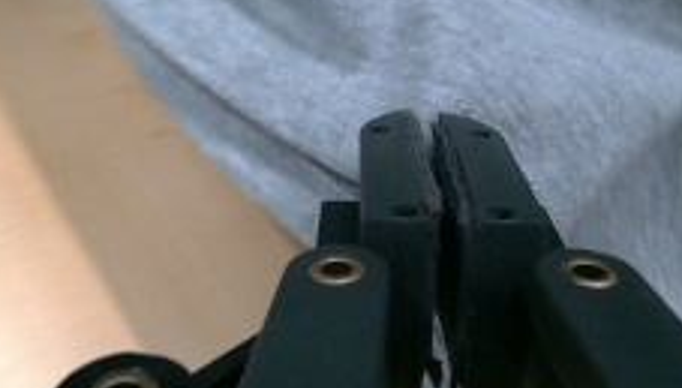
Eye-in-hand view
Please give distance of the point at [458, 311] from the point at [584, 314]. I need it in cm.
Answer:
2.1
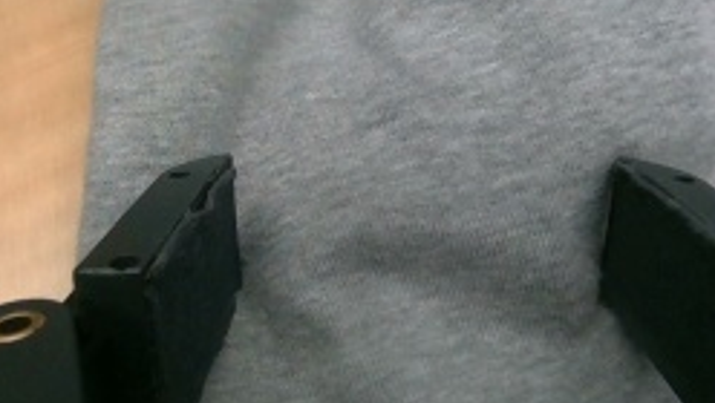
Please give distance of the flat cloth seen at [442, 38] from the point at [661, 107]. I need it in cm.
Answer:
3.8
